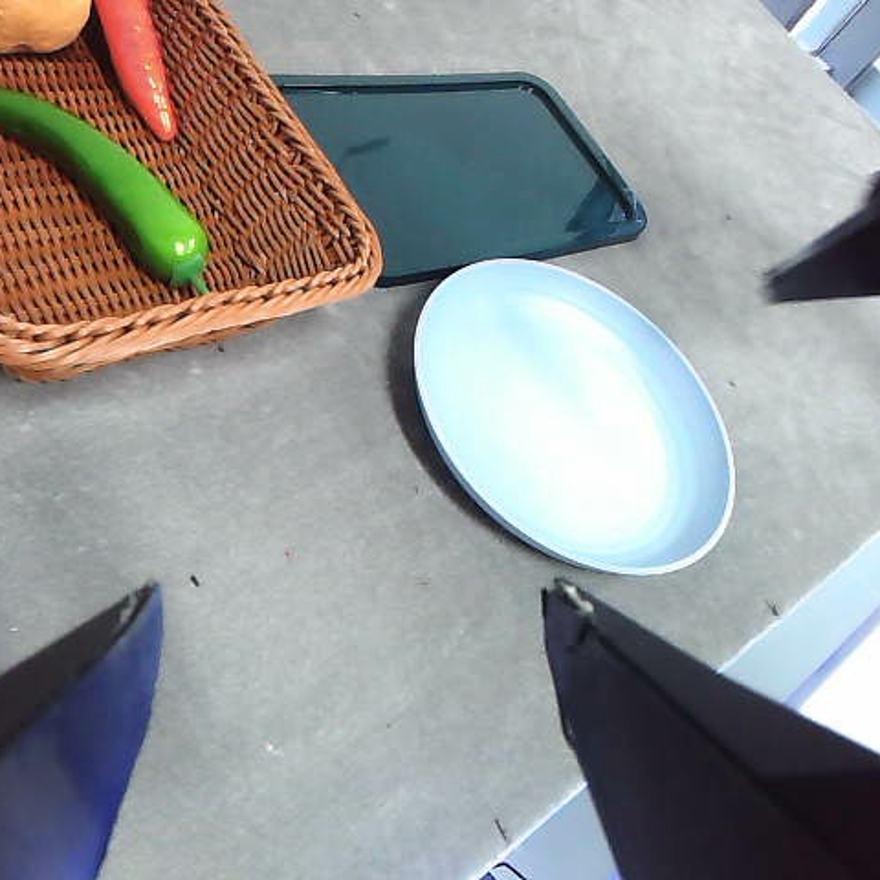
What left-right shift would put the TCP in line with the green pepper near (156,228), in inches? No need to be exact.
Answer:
Left: 3 inches.
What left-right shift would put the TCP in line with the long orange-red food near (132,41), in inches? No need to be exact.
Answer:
Left: 4 inches.
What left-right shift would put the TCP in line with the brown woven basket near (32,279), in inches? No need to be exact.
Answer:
Left: 6 inches.
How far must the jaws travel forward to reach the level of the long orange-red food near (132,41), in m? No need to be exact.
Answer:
0.36 meters.
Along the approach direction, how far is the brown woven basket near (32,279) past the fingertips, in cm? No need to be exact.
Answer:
26 centimeters.
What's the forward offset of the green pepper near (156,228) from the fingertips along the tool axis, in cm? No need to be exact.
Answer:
27 centimeters.
